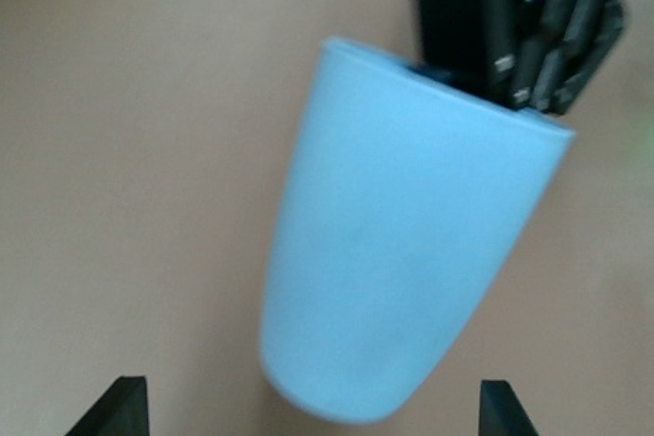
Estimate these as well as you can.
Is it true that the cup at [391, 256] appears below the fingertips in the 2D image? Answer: No
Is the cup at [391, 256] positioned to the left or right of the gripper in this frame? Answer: Right
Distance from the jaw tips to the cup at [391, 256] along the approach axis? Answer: Around 0.068 metres
